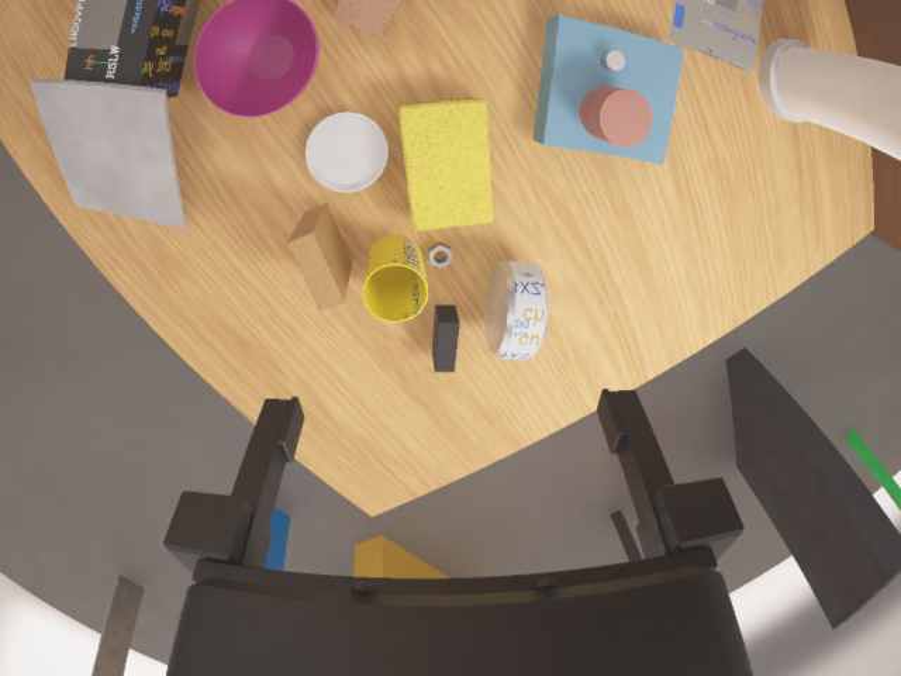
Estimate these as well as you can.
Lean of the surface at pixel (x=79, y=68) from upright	90°
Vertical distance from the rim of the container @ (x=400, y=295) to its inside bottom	64 millimetres
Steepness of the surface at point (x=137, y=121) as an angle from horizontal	31°
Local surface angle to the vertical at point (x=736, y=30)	79°
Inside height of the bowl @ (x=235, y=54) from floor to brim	47 millimetres
